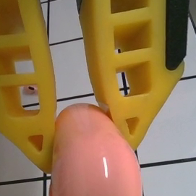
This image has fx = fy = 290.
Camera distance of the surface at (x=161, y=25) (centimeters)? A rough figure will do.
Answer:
The depth is 8 cm.
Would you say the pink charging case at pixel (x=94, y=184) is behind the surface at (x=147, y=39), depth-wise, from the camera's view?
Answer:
nope
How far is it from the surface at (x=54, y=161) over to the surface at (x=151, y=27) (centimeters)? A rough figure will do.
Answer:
approx 5 cm
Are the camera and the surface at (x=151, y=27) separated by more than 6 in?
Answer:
nope
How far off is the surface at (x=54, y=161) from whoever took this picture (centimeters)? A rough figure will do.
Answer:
Roughly 7 cm from the viewpoint.
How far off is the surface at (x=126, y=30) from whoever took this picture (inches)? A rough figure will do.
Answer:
Depth: 3 in.
